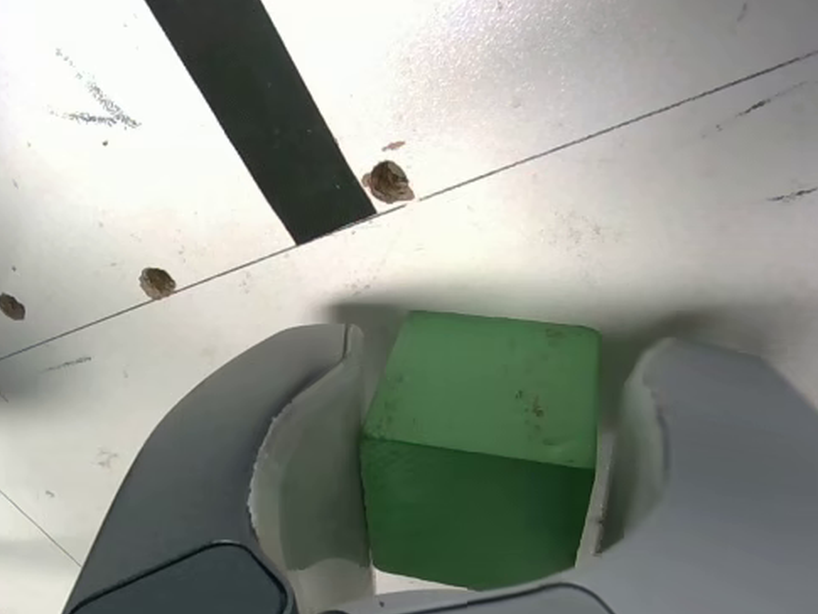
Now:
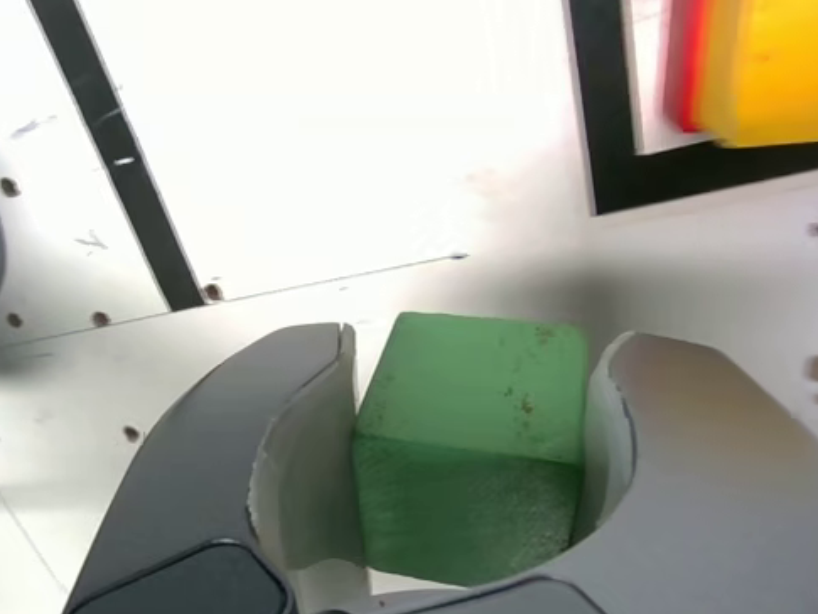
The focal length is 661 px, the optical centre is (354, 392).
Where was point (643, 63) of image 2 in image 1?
out of view
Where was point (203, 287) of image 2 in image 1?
[365, 176]
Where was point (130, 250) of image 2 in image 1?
[189, 118]
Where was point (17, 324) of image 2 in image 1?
[19, 314]
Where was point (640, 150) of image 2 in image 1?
out of view
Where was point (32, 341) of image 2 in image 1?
[54, 339]
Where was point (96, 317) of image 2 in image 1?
[151, 280]
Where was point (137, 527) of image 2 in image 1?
on the gripper
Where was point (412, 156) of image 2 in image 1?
out of view
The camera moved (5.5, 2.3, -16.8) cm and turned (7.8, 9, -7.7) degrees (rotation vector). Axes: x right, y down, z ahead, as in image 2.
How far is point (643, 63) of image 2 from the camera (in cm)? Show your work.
Match in image 1: out of view, so can't triangulate
Estimated depth ~ 21.6 cm
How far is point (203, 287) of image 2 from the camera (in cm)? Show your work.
Match in image 1: (365, 176)
Lens distortion: small
Corrected for the turn = (365, 176) rotated by (-7.8, -9, 7.7) degrees = (284, 267)
Disparity in x = 284 - 203 = 81 px
Pixels from centre = 284 - 354 = -70 px
Depth = (focal length * move right - pixels from centre * move ahead) / disparity = (661 * 5.5 - (-70) * (-16.8)) / 81 = (3635.5 - 1176) / 81 = 2459.5 / 81 = 30.4 cm
